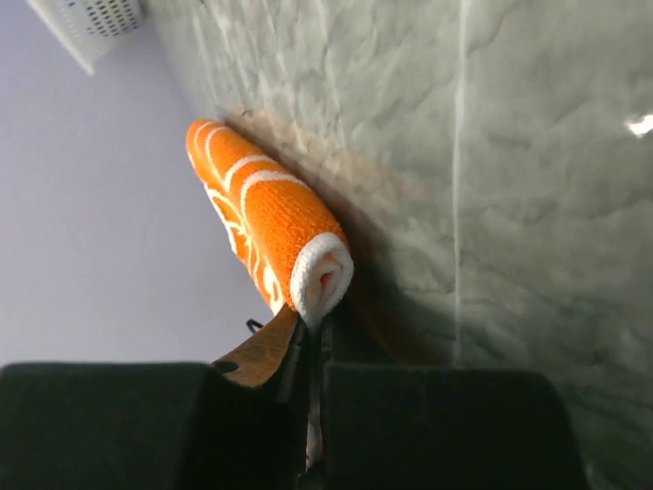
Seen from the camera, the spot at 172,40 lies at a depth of 389 millimeters.
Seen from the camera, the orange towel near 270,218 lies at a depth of 125 millimeters.
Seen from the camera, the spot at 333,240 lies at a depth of 107 millimeters.
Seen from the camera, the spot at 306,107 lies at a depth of 107 millimeters.
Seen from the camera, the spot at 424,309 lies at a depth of 92 millimeters.
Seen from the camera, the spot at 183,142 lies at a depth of 686 millimeters.
